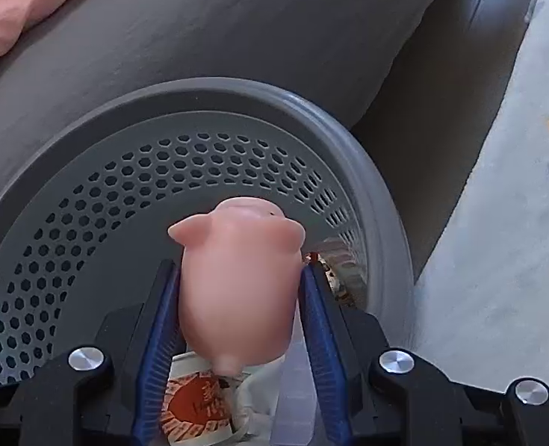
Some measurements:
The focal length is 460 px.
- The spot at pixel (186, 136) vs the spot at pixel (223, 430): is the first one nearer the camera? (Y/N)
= Y
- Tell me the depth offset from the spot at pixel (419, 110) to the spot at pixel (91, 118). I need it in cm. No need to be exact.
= -54
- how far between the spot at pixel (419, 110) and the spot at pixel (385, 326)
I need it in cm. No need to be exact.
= 74
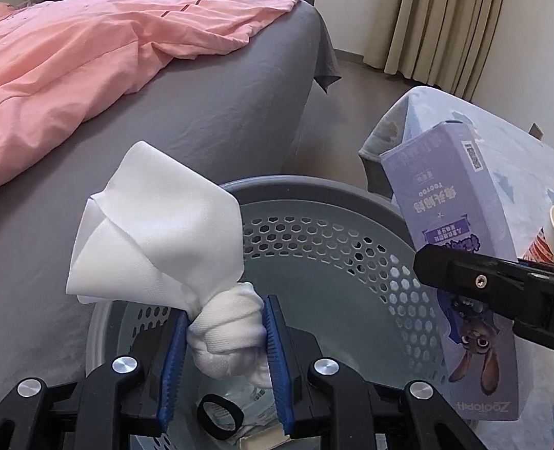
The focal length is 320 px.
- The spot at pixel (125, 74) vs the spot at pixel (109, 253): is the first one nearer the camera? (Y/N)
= N
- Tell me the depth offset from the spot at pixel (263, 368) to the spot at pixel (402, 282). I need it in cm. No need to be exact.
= 15
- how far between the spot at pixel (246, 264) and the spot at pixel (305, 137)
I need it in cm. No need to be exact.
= 94
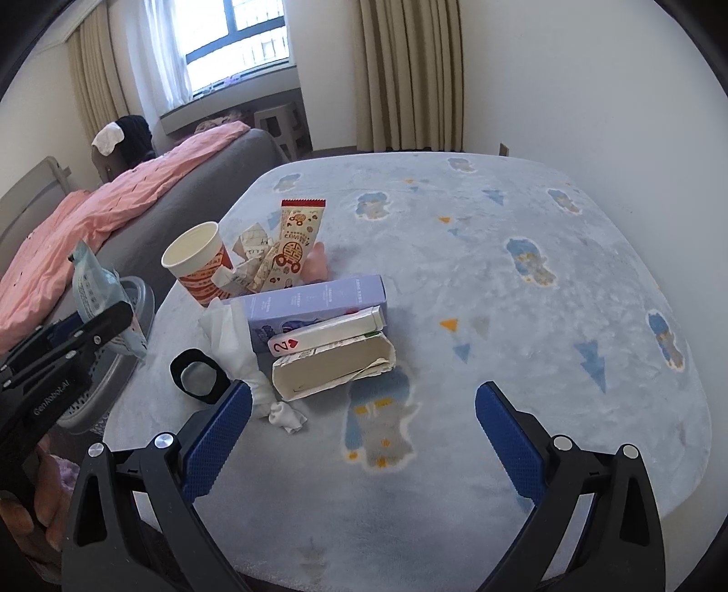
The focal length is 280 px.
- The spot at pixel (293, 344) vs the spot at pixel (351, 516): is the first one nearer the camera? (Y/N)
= N
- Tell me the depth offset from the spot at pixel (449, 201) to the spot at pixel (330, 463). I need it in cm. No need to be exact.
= -21
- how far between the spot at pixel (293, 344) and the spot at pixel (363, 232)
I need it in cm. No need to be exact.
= 19
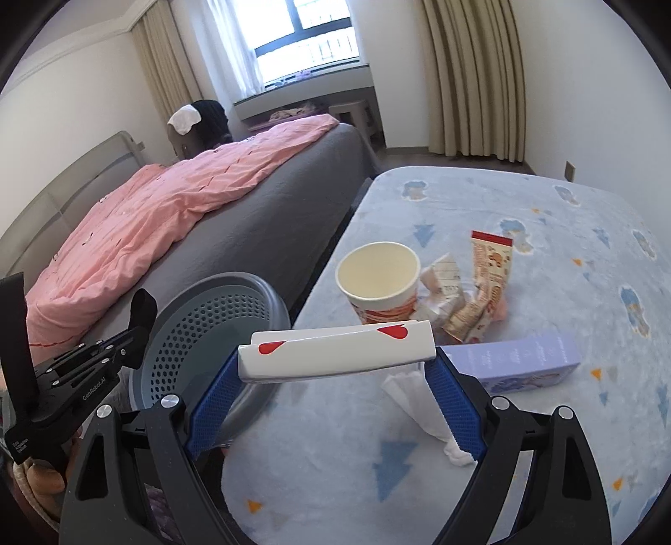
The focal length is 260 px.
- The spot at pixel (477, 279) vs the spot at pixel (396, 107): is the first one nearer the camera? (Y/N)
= Y
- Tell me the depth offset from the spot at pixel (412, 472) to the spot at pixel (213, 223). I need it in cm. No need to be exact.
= 35
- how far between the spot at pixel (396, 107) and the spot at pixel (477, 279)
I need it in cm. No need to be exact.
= 185
